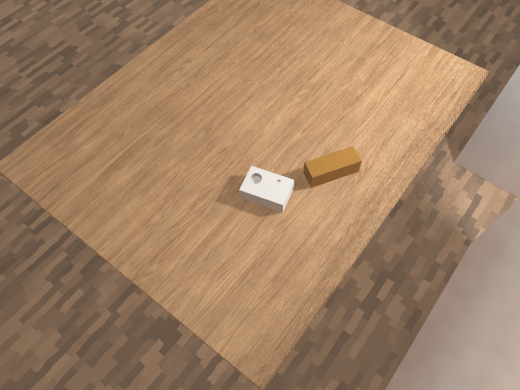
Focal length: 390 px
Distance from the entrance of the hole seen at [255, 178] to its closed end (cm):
1.2
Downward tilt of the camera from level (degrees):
60
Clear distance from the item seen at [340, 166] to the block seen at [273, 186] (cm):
3.4
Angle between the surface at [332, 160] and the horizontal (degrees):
0
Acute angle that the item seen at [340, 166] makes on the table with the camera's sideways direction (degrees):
20
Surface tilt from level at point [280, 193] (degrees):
1
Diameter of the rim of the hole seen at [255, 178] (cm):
2.6
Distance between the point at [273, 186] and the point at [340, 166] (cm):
14.4
